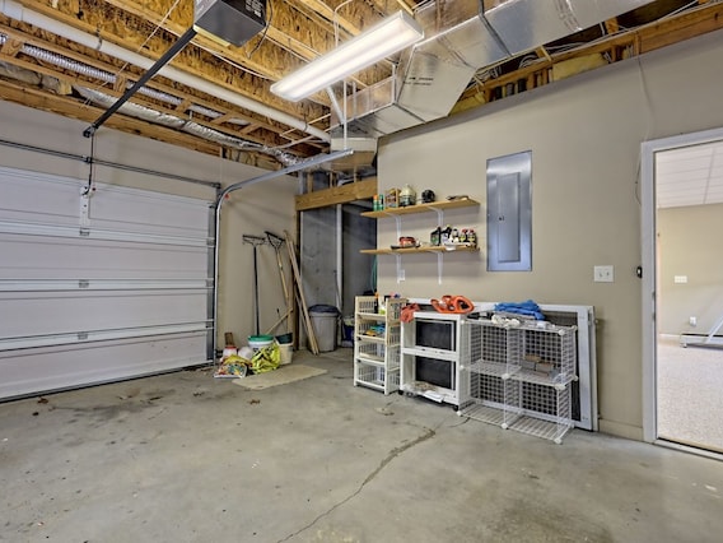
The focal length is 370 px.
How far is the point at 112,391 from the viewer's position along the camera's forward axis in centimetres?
399

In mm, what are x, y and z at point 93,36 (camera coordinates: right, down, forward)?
(-2018, -1769, 2788)

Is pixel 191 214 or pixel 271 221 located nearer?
pixel 191 214

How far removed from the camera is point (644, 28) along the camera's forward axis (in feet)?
9.22

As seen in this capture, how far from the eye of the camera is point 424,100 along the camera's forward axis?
3.39 metres

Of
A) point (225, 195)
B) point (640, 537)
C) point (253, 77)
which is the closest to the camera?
point (640, 537)

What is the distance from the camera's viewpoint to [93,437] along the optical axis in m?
2.82

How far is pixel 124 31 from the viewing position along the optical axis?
2.89m

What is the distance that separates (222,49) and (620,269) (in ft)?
12.0

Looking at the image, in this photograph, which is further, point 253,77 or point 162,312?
point 162,312

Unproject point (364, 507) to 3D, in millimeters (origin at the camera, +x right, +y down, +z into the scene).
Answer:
(17, 1250, 1949)

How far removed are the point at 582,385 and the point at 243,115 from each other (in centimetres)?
449

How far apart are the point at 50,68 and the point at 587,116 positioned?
4.92m

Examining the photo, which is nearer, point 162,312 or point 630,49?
point 630,49

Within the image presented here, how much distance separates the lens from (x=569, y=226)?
318 cm

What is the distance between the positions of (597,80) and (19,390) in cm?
614

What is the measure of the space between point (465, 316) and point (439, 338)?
1.52 feet

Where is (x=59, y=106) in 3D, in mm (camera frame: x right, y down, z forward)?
(-3331, -1817, 4083)

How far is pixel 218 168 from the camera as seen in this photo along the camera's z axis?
5.43 m

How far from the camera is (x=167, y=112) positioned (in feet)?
14.1

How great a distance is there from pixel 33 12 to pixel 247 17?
1.70m

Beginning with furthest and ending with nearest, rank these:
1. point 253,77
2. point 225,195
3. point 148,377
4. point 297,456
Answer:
point 225,195 > point 148,377 > point 253,77 > point 297,456

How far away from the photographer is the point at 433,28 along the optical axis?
2698 mm
